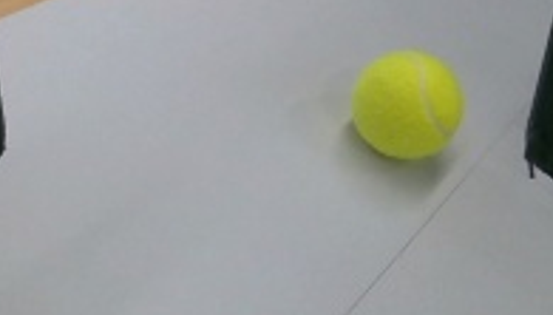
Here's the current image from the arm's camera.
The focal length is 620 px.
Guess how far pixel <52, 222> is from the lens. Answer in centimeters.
~31.7 cm.

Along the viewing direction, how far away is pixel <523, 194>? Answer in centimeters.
~40.9 cm.

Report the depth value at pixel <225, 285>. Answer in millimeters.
~319 mm.

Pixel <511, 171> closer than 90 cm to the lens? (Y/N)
Y.

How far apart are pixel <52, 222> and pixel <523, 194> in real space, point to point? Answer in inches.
~11.3 in.

